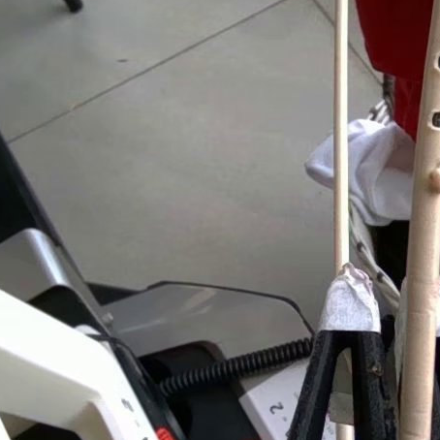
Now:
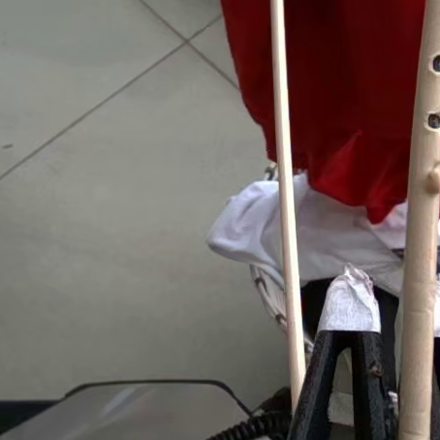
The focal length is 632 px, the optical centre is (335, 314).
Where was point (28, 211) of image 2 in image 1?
[131, 124]
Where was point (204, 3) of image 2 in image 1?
out of view
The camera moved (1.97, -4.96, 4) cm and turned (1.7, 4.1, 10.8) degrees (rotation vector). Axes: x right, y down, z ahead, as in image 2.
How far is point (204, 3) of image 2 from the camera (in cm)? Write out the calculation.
Same point in image 1: out of view, so can't triangulate
Estimated depth: about 113.1 cm
